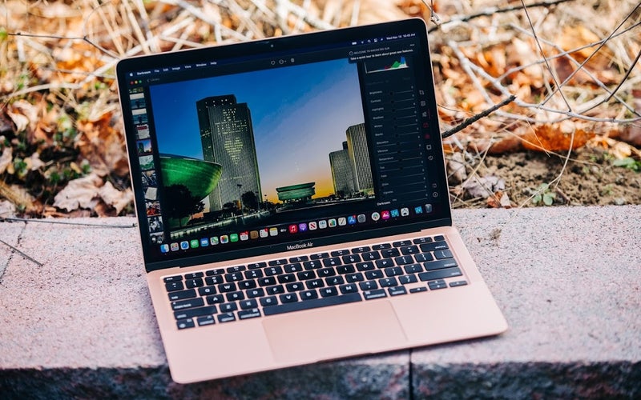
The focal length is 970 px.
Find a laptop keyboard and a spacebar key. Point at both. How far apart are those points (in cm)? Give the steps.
Laptop keyboard: at (312, 281), depth ≈ 91.2 cm
Spacebar key: at (312, 304), depth ≈ 88.8 cm
Difference in the image plane ≈ 1.9 cm
Depth difference = 91.2 − 88.8 = 2.4 cm
Straight-line distance = √(difference in the image plane² + depth difference²) = √(1.9² + 2.4²) = 3.1 cm
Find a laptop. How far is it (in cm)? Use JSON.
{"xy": [296, 202], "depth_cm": 94.9}
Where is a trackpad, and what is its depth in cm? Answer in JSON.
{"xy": [335, 333], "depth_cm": 86.4}
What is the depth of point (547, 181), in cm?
115.3
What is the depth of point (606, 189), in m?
1.14
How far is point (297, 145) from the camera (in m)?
0.95
